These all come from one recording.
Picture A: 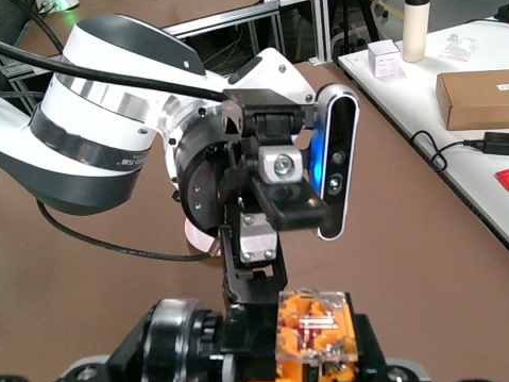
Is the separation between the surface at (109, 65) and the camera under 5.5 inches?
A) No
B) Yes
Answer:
A
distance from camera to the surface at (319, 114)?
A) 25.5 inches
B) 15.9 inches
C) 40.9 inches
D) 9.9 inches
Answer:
D
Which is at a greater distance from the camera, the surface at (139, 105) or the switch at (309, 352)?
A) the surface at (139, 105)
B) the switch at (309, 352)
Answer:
A
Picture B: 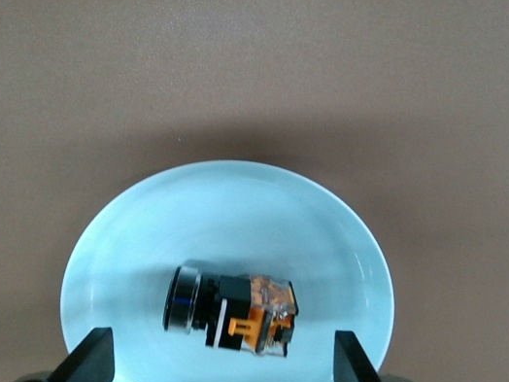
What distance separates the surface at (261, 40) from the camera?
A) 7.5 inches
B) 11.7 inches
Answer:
A
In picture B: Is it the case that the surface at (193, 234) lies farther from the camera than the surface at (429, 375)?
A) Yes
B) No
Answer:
B
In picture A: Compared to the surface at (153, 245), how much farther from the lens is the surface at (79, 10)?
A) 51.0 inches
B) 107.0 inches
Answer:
A
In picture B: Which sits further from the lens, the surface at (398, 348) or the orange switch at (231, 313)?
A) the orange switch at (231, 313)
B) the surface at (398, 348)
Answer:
B
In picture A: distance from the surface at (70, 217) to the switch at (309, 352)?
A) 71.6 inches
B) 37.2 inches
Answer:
B
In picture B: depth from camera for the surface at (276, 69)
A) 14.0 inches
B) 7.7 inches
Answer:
B
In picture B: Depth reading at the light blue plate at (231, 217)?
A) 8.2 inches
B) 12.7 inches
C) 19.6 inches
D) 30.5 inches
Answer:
A
